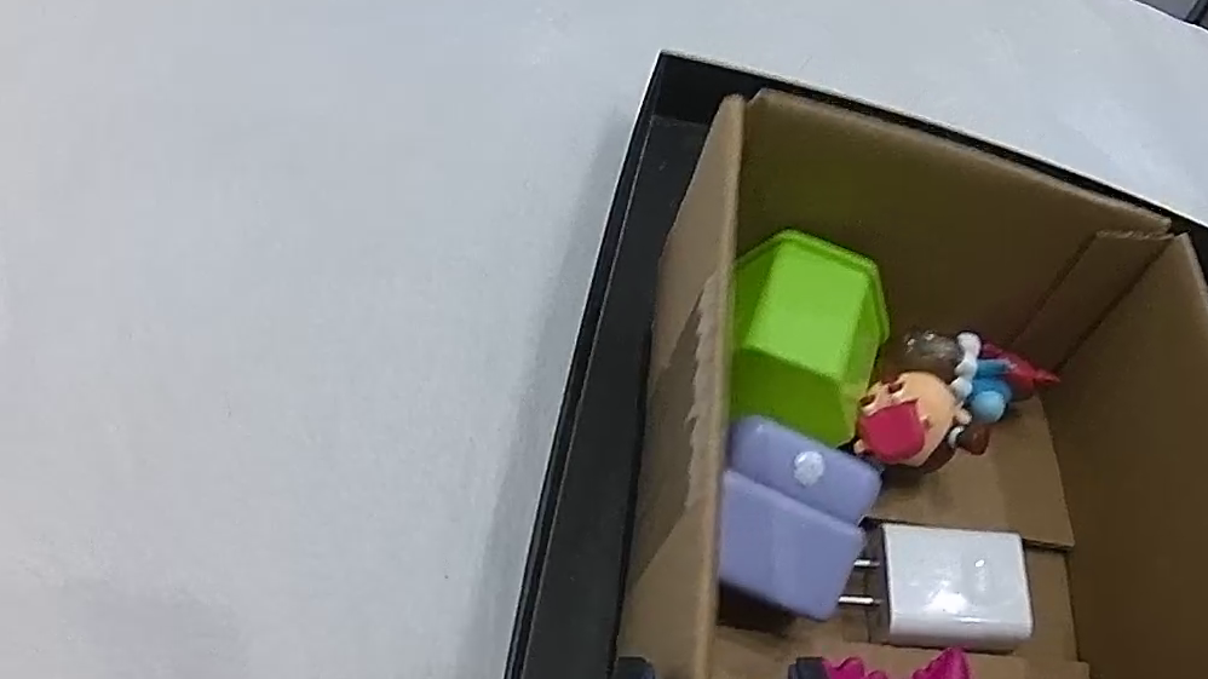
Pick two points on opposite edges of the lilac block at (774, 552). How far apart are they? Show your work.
True size ≈ 2.7 cm
Edges: (755, 596), (798, 500)
Size in pixels = √((798 − 755)² + (596 − 500)²) = 105 px
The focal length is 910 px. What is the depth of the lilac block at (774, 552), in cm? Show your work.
Distance from the camera = focal length × true size ÷ size in pixels = 910 × 2.7 ÷ 105 = 23.4 cm
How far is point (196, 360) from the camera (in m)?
0.262
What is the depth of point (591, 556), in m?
0.262
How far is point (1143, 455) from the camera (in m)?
0.270
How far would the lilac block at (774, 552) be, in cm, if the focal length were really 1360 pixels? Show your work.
Distance from the camera = focal length × true size ÷ size in pixels = 1360 × 2.7 ÷ 105 = 35.0 cm
